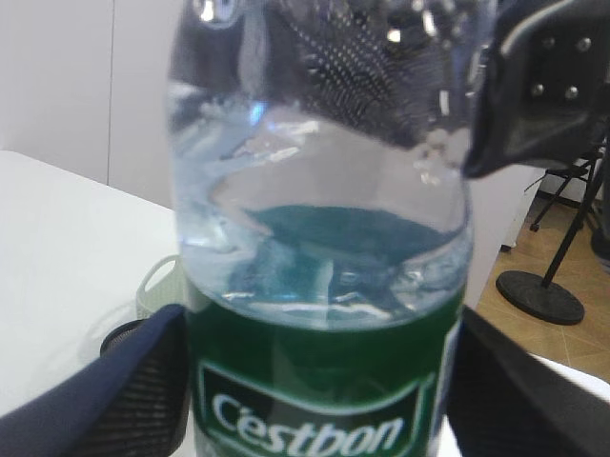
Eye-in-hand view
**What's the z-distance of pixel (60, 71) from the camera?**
Approx. 106.0 cm

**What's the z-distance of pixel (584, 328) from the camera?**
Approx. 223.9 cm

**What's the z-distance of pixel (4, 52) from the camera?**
Approx. 92.7 cm

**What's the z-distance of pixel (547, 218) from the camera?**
Approx. 352.9 cm

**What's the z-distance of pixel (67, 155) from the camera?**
Approx. 115.9 cm

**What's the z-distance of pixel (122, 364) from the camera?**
Approx. 8.8 cm

